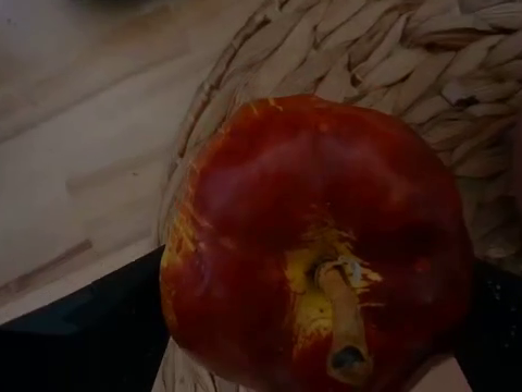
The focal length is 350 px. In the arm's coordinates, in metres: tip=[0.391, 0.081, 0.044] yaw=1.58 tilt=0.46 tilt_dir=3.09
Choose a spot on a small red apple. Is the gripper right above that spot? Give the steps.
Small red apple: at (313, 240)
Spot straight below the gripper: (309, 260)
Gap right in the image ≈ -0.004 m
Gap up in the image ≈ 0.007 m
Image right, in the arm's axes = (cos(yaw), sin(yaw)) = (cos(1.58), sin(1.58)) = (-0.009, 1.000)
Image up, in the arm's axes = (-sin(yaw), cos(yaw)) = (-1.000, -0.009)
Move = gap right * image right + gap up * image up = -0.004 * (-0.009, 1.000) + 0.007 * (-1.000, -0.009) = (-0.007, -0.004) m
New position = tip + move = (0.391, 0.081) + (-0.007, -0.004) = (0.384, 0.077) m
Length of the move = sqrt((-0.007)^2 + (-0.004)^2) = 0.008 m
Lined up (within 0.02 m)? 0.008 < 0.02, so yes
